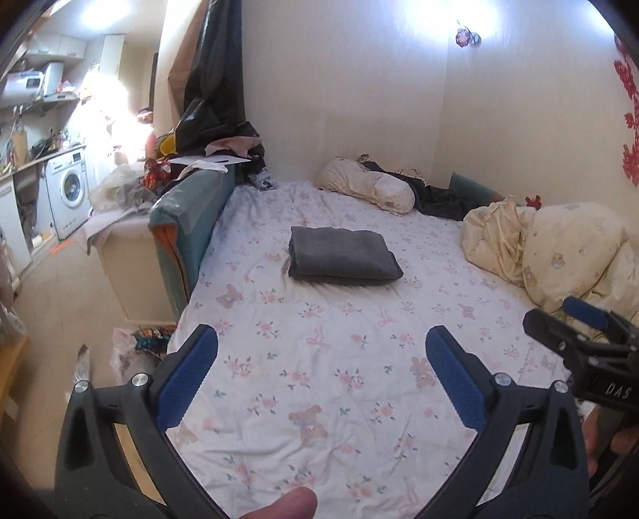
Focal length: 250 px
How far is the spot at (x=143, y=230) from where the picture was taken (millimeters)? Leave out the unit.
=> 570
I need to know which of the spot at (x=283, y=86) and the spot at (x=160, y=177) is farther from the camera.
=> spot at (x=283, y=86)
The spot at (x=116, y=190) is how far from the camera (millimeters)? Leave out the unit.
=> 585
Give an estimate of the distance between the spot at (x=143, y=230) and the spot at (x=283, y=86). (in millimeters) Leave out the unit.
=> 1256
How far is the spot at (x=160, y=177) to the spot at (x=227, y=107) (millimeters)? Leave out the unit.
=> 612
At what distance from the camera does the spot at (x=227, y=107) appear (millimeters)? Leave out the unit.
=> 1038
